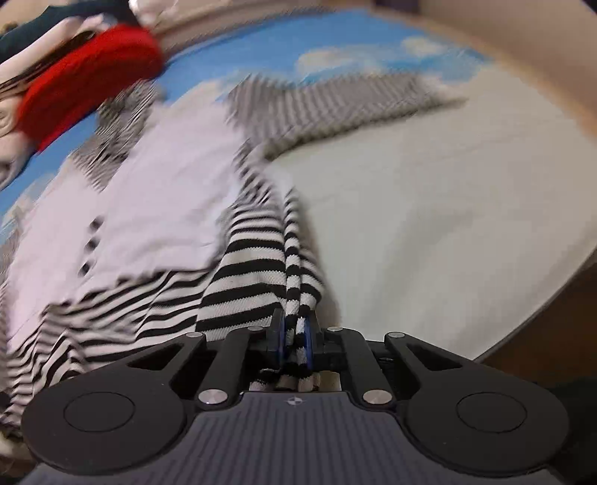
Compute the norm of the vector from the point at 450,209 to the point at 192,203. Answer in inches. 11.7
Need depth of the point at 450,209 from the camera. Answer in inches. 10.6
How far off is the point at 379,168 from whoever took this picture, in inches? 12.4
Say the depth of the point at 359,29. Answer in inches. 27.9
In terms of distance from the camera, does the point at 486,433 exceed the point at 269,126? Nope.
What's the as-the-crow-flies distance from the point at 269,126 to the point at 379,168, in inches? 6.7
